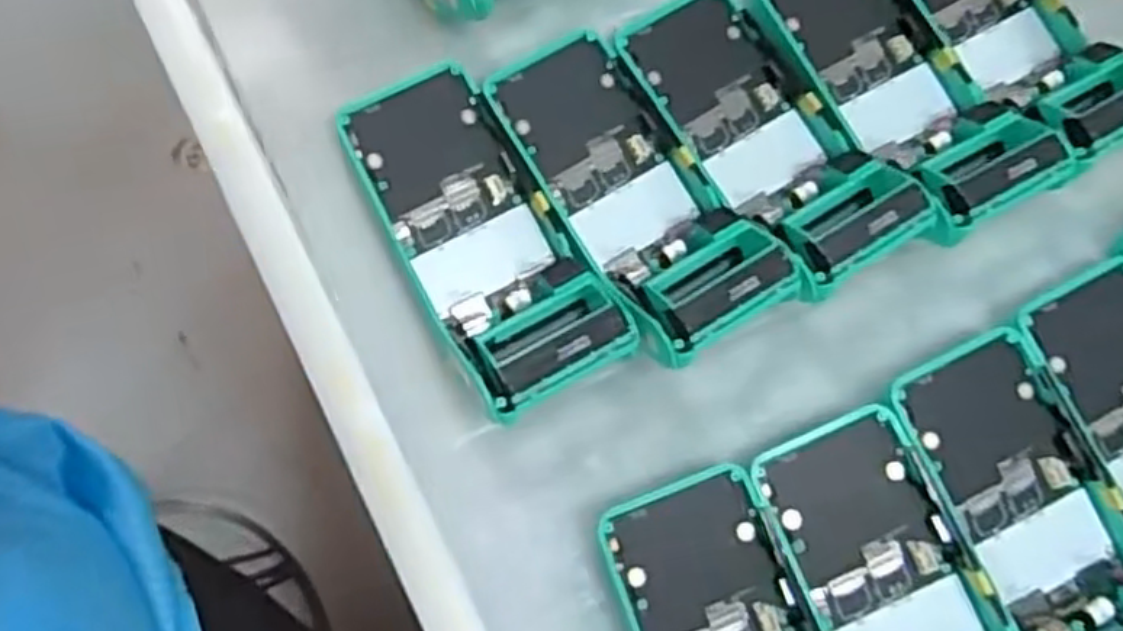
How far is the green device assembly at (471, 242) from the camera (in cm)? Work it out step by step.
Edges: (387, 91), (572, 381)
Actual size ≈ 16.3 cm
Size in the image = √((572 − 387)² + (381 − 91)²) = 344 px
Focal length ≈ 940 px
Distance = focal length × actual size / size in the image = 940 × 16.3 / 344 = 44.5 cm
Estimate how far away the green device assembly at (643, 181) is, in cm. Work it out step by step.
Edges: (537, 56), (739, 323)
Actual size ≈ 16.1 cm
Size in the image = √((739 − 537)² + (323 − 56)²) = 335 px
Distance = focal length × actual size / size in the image = 940 × 16.1 / 335 = 45.2 cm
